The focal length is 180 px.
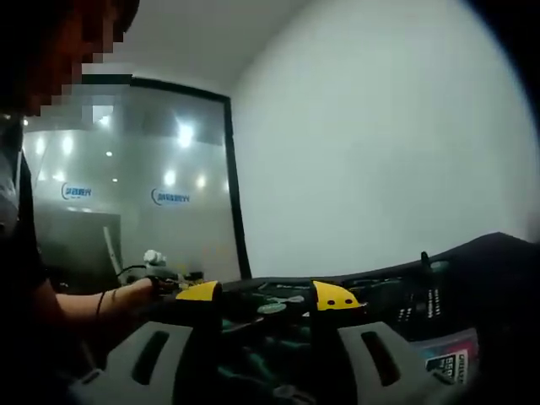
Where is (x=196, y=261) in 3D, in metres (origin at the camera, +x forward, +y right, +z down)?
(0.946, -0.424, 0.348)

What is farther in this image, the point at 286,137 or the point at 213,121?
the point at 213,121

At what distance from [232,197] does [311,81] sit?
0.89 m

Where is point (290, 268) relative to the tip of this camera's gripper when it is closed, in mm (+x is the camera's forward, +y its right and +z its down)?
(687, 96, 267)

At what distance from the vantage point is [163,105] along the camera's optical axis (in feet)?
3.53

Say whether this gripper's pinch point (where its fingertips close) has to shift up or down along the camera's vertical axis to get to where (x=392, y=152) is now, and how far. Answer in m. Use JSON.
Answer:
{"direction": "up", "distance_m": 0.220}

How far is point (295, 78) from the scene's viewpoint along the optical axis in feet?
2.71

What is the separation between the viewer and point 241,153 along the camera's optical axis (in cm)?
123.2

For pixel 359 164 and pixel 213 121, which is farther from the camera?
pixel 213 121

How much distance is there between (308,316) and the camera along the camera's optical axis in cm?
22.3

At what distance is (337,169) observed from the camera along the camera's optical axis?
0.65m

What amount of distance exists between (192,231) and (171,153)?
0.54 meters

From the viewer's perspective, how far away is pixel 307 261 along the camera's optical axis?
0.74 meters

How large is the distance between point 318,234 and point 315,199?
14.4 centimetres

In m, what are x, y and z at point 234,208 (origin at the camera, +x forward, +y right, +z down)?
(1.193, -0.226, 0.047)

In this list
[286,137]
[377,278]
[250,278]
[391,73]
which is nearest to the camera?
[377,278]

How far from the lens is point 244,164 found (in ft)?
3.92

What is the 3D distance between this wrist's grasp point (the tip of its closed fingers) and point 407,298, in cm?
19.4

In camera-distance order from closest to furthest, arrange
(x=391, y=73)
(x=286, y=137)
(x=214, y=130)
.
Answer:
(x=391, y=73)
(x=286, y=137)
(x=214, y=130)

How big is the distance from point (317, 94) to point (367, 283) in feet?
2.61

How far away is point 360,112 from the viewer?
55.5cm

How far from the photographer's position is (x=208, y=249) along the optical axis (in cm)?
101.7

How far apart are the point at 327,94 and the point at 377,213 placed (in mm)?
555

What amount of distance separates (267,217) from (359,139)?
607 millimetres

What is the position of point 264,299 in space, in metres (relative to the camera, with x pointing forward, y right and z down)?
(0.359, -0.009, 0.218)

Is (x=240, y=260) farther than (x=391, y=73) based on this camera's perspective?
Yes

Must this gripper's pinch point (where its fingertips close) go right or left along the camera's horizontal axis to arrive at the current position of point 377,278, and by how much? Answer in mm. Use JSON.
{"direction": "right", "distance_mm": 229}
